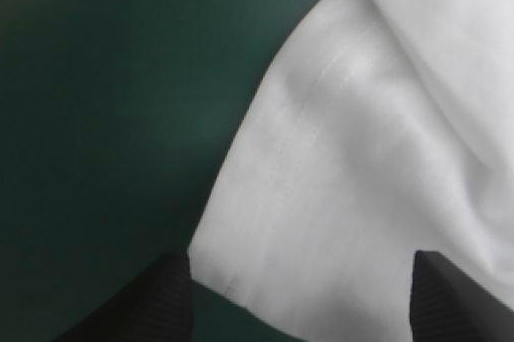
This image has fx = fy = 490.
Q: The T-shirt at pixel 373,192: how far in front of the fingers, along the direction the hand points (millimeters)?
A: 27 mm
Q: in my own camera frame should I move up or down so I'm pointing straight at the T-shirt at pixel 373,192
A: up
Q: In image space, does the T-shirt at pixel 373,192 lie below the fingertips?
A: no
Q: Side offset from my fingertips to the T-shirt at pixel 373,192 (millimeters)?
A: right by 22 mm
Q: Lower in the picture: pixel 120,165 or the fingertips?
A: the fingertips
